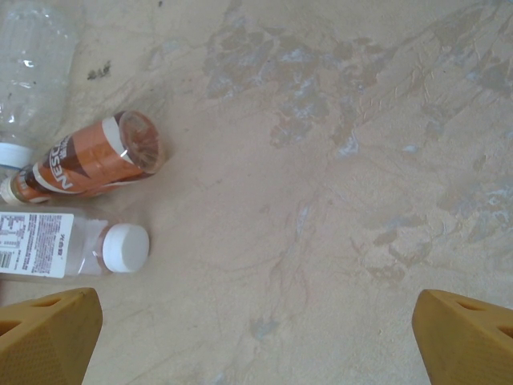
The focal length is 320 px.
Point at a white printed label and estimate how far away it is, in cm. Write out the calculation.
Location: (34, 240)
Opposite edges: (35, 275), (37, 213)
Apparent size = sqrt((37 - 35)^2 + (275 - 213)^2) = 62 px
Physical size: about 5.2 cm
Distance from the camera = focal length * physical size / apparent size = 320 * 5.2 / 62 = 26.8 cm
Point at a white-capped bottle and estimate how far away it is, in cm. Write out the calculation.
Location: (54, 242)
Opposite edges: (73, 275), (74, 208)
Apparent size = sqrt((74 - 73)^2 + (275 - 208)^2) = 67 px
Physical size: about 5.5 cm
Distance from the camera = focal length * physical size / apparent size = 320 * 5.5 / 67 = 26.3 cm
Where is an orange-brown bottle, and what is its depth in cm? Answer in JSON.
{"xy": [118, 151], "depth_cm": 24.1}
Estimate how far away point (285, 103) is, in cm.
28.3
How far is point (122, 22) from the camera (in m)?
0.350
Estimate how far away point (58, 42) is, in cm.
32.2
